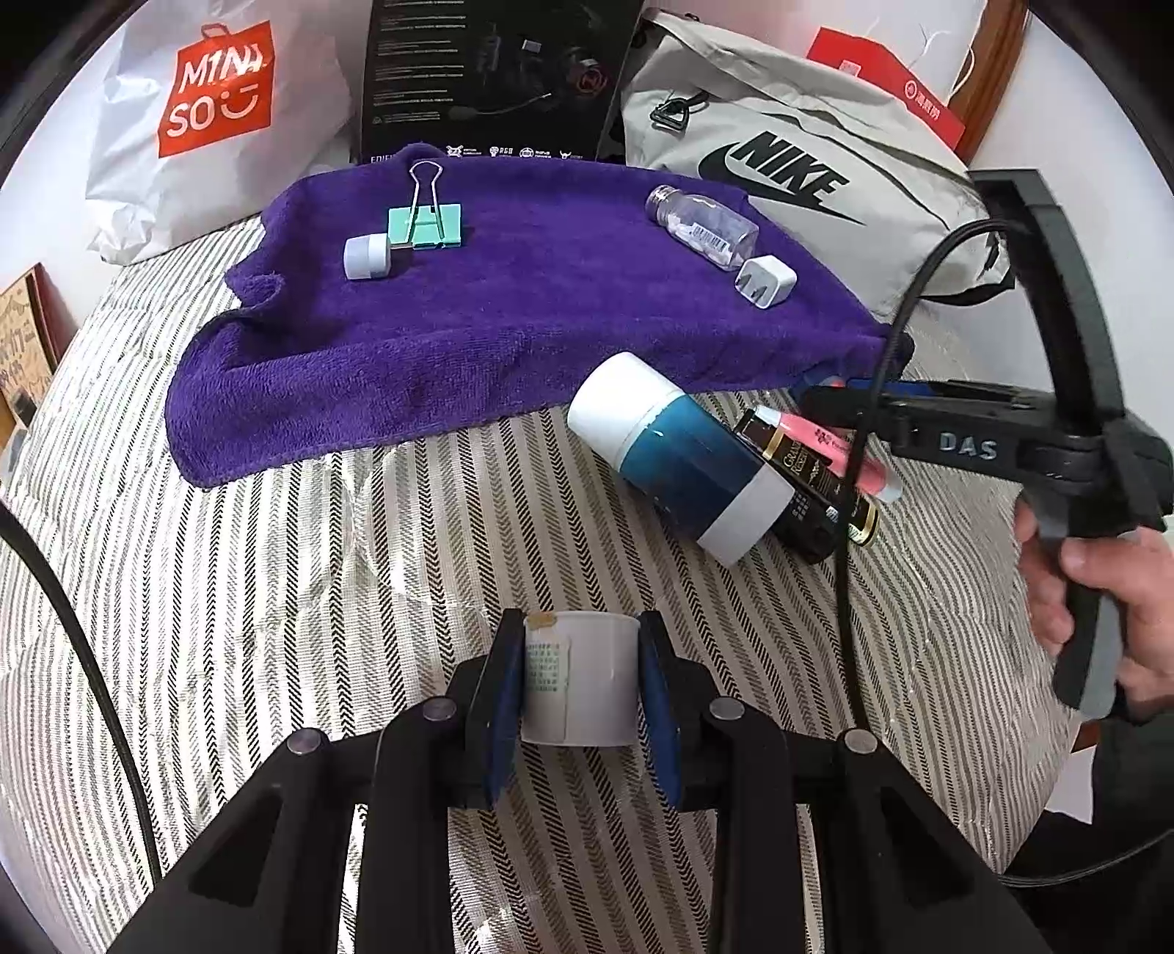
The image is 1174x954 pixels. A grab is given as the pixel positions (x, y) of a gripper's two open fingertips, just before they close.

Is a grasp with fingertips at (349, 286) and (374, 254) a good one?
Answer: Yes

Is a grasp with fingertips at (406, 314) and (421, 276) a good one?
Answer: No

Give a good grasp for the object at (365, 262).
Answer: [[324, 274], [415, 263]]

